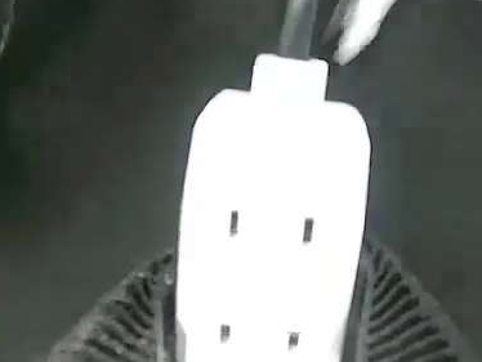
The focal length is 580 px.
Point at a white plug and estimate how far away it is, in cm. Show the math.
Pixel: (273, 209)
Edge pixels: (182, 210), (363, 229)
Size in pixels = sqrt((363 - 182)^2 + (229 - 210)^2) = 182 px
Actual size ≈ 3.5 cm
Depth = focal length * actual size / size in pixels = 580 * 3.5 / 182 = 11.2 cm
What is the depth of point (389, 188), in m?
0.291
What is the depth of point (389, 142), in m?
0.290
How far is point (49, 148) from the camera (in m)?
0.251
